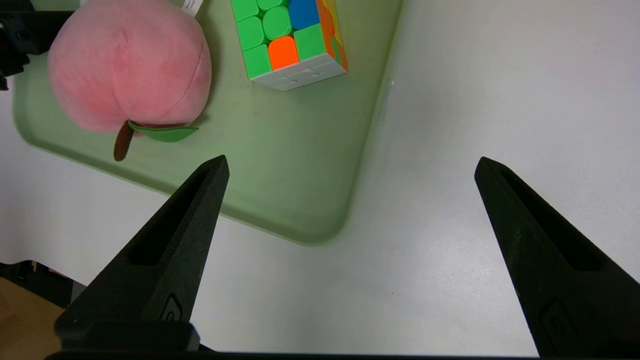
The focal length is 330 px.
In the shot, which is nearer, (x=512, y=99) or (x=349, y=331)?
(x=512, y=99)

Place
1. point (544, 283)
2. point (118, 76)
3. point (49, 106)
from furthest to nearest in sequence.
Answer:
point (49, 106)
point (118, 76)
point (544, 283)

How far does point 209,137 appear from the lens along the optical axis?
28.6 centimetres

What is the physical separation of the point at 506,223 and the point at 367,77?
172 millimetres

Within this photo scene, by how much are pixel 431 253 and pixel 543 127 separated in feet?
0.38

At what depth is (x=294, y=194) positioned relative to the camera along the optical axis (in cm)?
26.8

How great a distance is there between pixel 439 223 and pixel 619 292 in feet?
0.57

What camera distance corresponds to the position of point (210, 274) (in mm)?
304

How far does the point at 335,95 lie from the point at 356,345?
204mm

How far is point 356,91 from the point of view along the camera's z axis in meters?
0.24

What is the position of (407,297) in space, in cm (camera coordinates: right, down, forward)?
(6.6, 9.0, 25.1)

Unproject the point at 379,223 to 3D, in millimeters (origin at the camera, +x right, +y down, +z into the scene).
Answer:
(44, 32, 251)

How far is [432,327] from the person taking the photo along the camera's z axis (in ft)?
0.81

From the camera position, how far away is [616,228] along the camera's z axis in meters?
0.21

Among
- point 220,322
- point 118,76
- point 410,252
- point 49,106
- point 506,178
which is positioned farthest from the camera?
point 49,106

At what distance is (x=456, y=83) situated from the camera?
8.86 inches

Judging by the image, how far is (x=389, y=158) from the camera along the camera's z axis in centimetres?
24.4

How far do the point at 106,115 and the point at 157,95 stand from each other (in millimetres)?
46

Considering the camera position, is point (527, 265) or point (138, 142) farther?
point (138, 142)

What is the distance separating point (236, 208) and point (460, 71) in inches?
8.20

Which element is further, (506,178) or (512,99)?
(512,99)

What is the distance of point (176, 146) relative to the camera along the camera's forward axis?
0.30 m

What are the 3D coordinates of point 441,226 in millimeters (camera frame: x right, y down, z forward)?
(88, 33, 238)
